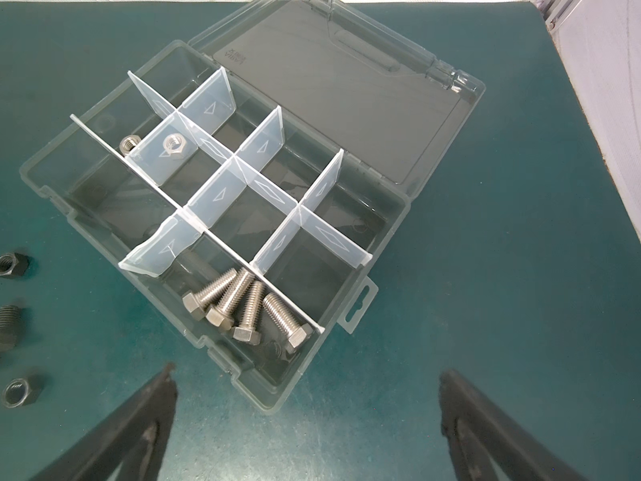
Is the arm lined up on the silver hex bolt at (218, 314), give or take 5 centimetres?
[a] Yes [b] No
b
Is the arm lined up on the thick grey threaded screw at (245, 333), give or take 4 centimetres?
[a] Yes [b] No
b
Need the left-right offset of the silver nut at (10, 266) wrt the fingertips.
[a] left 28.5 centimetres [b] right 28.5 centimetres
a
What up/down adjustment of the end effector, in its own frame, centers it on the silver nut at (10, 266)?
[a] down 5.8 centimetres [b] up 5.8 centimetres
a
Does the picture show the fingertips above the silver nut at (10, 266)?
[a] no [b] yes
a
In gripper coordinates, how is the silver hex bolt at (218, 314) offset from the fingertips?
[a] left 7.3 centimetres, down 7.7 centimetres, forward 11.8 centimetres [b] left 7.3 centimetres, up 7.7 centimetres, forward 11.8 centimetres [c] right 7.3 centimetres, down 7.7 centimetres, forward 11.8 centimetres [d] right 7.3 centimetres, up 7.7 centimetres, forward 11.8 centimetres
a
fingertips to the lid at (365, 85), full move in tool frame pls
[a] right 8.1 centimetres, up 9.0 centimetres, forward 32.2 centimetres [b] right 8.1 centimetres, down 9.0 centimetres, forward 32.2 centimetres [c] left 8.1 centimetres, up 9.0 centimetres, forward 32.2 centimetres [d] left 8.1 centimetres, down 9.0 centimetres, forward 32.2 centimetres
a
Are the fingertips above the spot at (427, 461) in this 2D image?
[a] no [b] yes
b
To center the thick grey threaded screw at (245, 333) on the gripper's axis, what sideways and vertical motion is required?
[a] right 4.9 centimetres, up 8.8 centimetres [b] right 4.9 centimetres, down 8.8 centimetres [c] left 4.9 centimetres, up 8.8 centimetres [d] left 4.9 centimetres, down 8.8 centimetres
d
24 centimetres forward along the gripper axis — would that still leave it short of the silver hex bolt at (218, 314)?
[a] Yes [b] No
b
